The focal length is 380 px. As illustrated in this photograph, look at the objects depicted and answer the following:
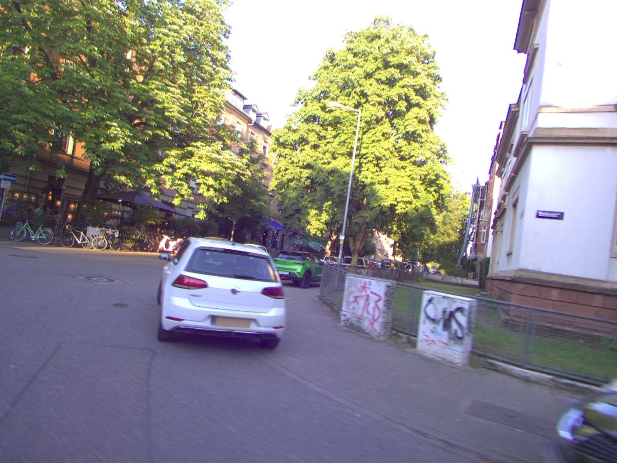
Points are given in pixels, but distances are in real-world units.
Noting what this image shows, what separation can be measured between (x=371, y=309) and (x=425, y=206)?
1384 centimetres

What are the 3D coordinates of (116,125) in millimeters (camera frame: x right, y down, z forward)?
(-7890, -4190, 15494)

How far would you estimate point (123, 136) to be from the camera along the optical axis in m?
15.4

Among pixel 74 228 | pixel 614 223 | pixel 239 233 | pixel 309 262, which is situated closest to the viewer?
pixel 614 223

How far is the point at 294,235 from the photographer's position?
59358 millimetres

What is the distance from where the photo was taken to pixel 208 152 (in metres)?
18.4

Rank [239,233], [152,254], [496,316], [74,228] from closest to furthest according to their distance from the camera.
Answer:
[496,316] < [74,228] < [152,254] < [239,233]

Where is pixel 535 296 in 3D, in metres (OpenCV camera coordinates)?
(5.68, 1.57, 9.67)

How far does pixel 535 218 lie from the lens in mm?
9920

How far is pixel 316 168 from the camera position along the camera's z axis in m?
19.2

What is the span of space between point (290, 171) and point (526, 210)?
1291cm

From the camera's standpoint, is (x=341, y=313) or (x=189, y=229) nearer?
(x=341, y=313)

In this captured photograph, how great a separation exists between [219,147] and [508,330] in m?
16.1

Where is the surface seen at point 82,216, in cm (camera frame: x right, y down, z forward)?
(-1302, -82, 2158)

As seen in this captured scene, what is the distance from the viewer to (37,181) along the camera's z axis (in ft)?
77.5

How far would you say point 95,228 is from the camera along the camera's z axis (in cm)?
2000

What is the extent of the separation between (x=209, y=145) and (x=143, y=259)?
22.0ft

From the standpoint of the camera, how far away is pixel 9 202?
18.1m

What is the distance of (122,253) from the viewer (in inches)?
809

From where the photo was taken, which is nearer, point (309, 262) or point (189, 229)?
point (309, 262)

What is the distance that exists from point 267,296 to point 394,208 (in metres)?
18.0

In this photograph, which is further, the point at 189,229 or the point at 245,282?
the point at 189,229

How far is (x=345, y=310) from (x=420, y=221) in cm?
1329
